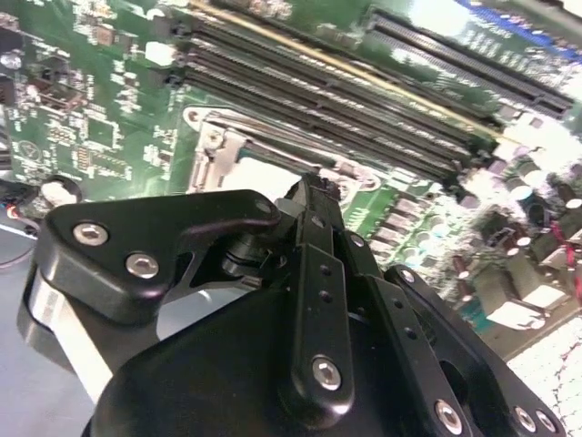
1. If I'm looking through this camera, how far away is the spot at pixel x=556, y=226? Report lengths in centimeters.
roughly 18.5 cm
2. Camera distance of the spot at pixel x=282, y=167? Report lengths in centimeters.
roughly 17.9 cm
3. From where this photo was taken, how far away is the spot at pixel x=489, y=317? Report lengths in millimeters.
roughly 197 mm
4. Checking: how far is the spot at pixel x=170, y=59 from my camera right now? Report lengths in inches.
roughly 5.6 in
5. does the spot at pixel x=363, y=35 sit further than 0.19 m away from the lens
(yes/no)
no
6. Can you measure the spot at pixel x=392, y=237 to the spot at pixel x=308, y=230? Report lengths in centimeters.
roughly 10.2 cm
